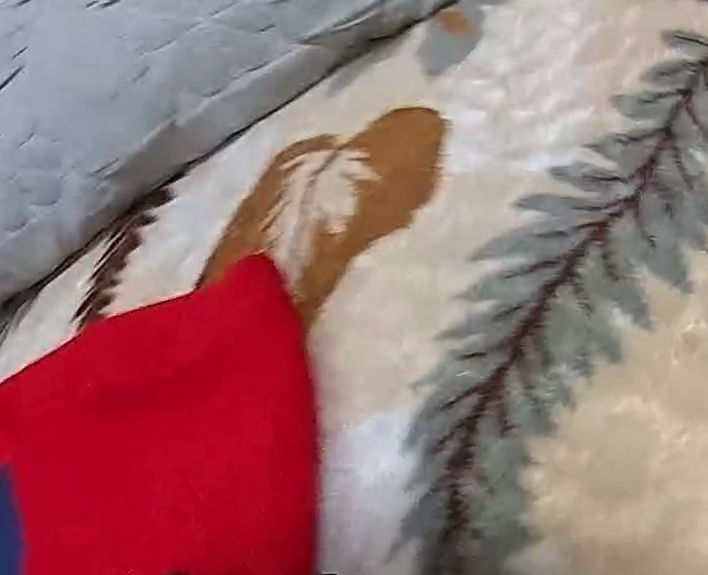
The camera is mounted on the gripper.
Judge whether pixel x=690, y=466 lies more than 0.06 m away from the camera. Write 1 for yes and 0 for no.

1

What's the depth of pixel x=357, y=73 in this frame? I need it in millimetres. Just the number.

329

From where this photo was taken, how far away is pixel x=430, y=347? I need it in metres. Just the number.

0.176

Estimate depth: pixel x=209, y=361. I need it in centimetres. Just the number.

19.9

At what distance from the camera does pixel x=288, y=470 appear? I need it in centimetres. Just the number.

15.7

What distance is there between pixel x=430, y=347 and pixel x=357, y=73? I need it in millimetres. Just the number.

202

